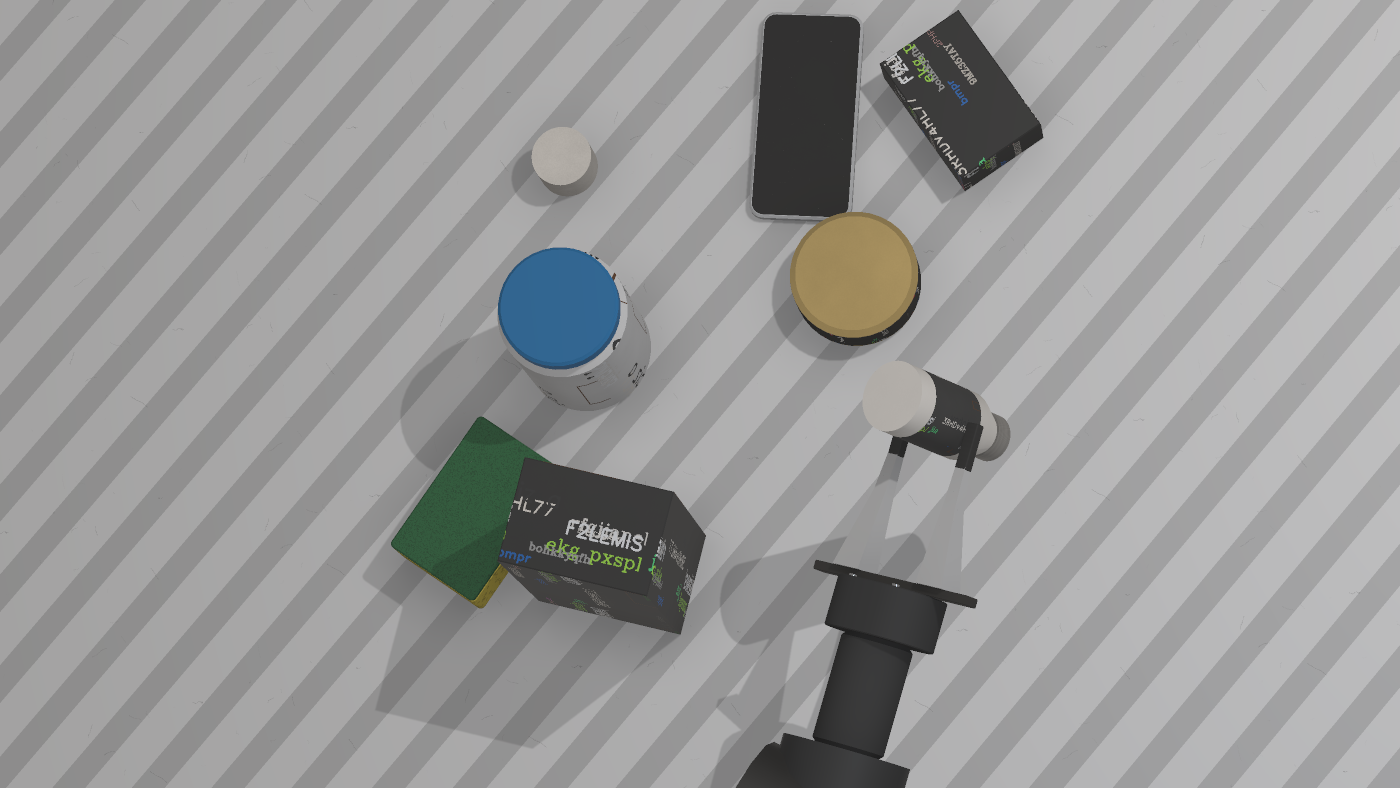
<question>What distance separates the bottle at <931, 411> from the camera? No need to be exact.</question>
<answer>2.7 metres, roughly.</answer>
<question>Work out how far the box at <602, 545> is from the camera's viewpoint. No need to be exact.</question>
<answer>2.8 metres, roughly.</answer>
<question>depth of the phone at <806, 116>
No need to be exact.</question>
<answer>3.0 metres from the camera.</answer>
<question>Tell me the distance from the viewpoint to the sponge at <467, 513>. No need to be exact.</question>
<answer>It's about 2.9 metres away.</answer>
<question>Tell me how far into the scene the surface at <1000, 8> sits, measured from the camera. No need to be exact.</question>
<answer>Estimated at 3.0 metres.</answer>
